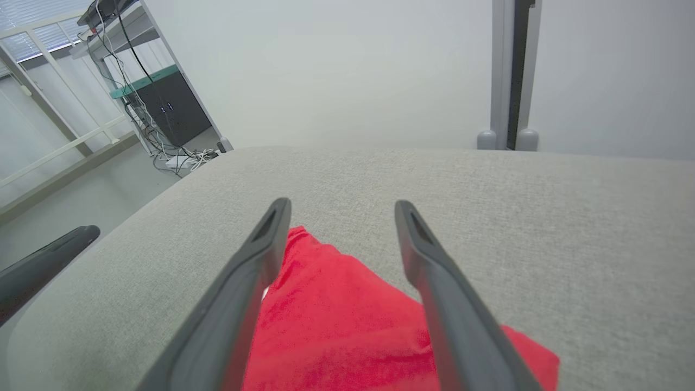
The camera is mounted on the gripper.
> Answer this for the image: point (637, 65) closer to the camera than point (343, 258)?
No.
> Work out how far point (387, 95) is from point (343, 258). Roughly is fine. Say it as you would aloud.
Fifty-three centimetres.
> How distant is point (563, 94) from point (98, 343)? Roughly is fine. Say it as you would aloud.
Seventy-six centimetres.
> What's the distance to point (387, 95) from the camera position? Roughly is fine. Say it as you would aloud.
Sixty-four centimetres.
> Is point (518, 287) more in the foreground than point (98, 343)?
Yes.
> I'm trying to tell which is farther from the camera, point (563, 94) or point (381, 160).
Point (563, 94).
